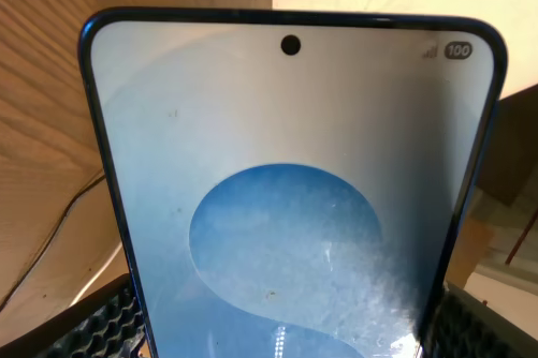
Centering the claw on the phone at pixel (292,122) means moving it 0.2 cm to the right and 5.1 cm up.
